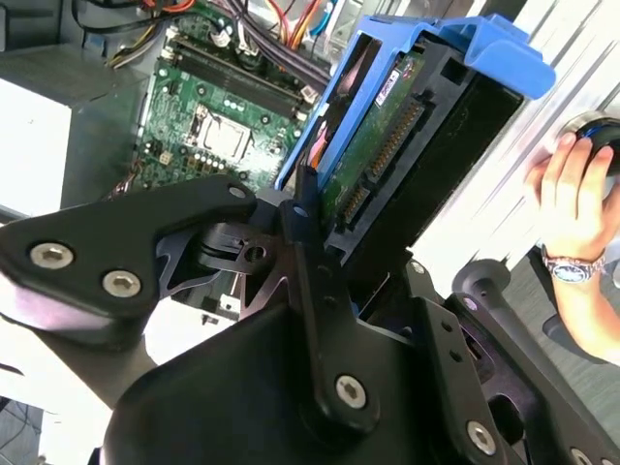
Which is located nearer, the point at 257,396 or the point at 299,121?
the point at 257,396

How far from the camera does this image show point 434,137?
0.324ft

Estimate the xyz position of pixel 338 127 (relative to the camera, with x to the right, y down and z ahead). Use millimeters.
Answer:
(12, -41, 154)

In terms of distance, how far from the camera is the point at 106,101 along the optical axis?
340 mm

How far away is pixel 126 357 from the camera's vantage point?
0.07m

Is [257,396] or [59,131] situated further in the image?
[59,131]

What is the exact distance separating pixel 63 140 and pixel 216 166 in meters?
0.17

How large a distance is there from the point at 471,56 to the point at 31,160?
1.143 ft

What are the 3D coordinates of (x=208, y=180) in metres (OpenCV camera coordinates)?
(-0.029, -0.014, 0.111)

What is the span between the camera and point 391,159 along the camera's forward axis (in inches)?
4.14

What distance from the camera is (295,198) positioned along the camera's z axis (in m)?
0.13

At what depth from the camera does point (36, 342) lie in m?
0.06

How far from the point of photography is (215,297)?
393 millimetres

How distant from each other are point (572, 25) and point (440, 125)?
413mm

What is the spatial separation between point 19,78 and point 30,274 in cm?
31.6

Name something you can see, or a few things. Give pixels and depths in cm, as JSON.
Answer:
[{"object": "disk", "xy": [387, 136], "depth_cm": 10.5}]

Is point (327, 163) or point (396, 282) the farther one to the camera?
point (327, 163)

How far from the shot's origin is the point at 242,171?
459 mm
